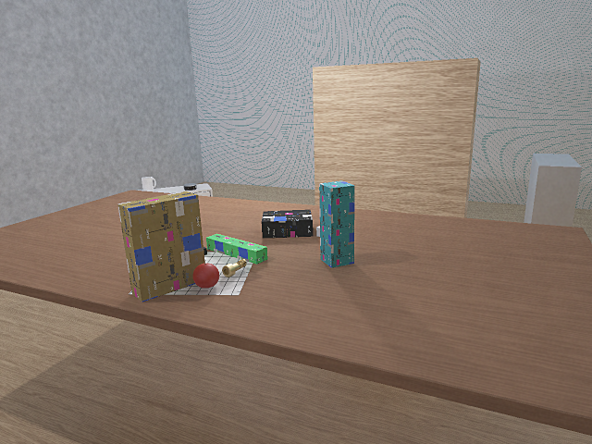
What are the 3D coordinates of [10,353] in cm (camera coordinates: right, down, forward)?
(-124.4, 57.4, 185.9)

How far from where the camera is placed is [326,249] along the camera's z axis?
3.605ft

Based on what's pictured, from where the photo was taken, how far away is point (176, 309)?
903mm

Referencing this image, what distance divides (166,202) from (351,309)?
457mm

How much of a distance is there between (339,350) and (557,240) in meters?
0.84

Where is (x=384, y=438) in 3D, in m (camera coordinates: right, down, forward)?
(0.278, 0.683, 1.343)

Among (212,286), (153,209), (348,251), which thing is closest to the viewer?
(153,209)

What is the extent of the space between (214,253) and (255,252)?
0.510 ft

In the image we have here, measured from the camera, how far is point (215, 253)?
3.952ft

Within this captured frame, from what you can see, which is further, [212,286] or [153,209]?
[212,286]

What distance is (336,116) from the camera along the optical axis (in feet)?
7.72

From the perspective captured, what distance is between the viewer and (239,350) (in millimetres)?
1831

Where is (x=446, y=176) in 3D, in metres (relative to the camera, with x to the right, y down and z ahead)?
(0.777, -0.237, 2.204)

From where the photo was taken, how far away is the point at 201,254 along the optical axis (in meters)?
1.01

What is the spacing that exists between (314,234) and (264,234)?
0.16 m

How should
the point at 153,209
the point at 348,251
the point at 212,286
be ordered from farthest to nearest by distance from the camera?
the point at 348,251, the point at 212,286, the point at 153,209

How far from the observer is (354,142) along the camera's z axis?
2354 mm

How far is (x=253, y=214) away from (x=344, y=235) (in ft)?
1.93

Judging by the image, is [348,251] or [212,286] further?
[348,251]

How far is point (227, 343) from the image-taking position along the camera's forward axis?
2.673 ft

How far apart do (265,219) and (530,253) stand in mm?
747

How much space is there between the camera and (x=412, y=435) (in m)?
1.35
